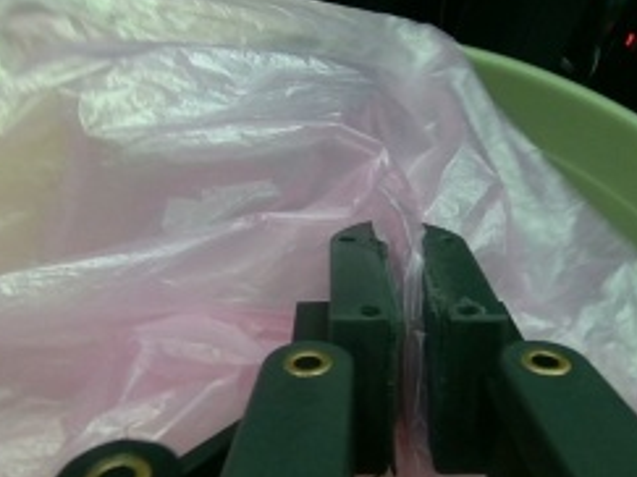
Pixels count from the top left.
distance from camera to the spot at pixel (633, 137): 22.7 centimeters
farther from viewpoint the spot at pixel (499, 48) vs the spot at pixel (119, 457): The spot at pixel (499, 48)
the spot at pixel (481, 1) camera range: 143.5 centimeters
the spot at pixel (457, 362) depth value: 7.7 centimeters
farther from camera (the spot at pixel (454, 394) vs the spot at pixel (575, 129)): The spot at pixel (575, 129)
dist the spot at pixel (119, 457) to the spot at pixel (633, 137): 23.4 centimeters
